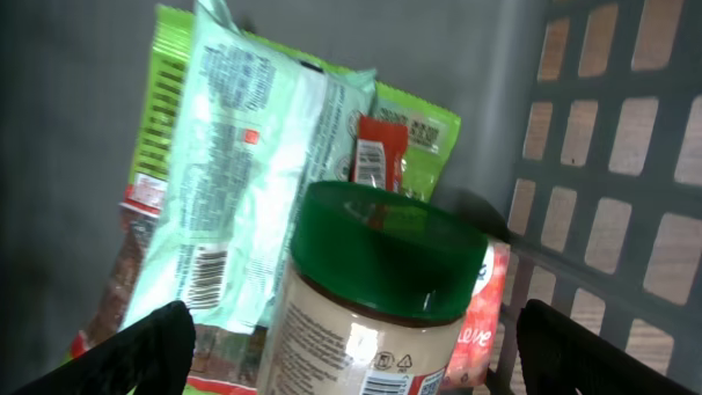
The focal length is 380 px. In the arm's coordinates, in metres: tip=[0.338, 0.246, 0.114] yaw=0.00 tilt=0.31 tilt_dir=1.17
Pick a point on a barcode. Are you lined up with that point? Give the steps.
Barcode: pixel (371, 152)
Spot straight below the gripper: (348, 298)
Error right in the picture ≈ 0.016 m
Error up in the picture ≈ 0.036 m
Picture right, in the arm's axes = (cos(yaw), sin(yaw)) = (cos(0.00), sin(0.00)) = (1.000, 0.000)
Picture up, in the arm's axes = (-sin(yaw), cos(yaw)) = (0.000, 1.000)
Move = error right · picture right + error up · picture up = 0.016 · (1.000, 0.000) + 0.036 · (0.000, 1.000) = (0.016, 0.036) m
Goal = tip + move = (0.338, 0.246) + (0.016, 0.036) = (0.354, 0.282) m
Length of the move = √(0.016² + 0.036²) = 0.039 m
Lined up (within 0.02 m)? 0.039 ≥ 0.02, so no
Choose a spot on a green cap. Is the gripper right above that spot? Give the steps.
Green cap: pixel (384, 249)
Spot straight below the gripper: (348, 298)
Error right in the picture ≈ 0.010 m
Error up in the picture ≈ 0.014 m
Picture right, in the arm's axes = (cos(yaw), sin(yaw)) = (cos(0.00), sin(0.00)) = (1.000, 0.000)
Picture up, in the arm's axes = (-sin(yaw), cos(yaw)) = (0.000, 1.000)
Move = error right · picture right + error up · picture up = 0.010 · (1.000, 0.000) + 0.014 · (0.000, 1.000) = (0.010, 0.014) m
Goal = tip + move = (0.338, 0.246) + (0.010, 0.014) = (0.348, 0.260) m
Length of the move = √(0.010² + 0.014²) = 0.017 m
Lined up (within 0.02 m)? 0.017 < 0.02, so yes
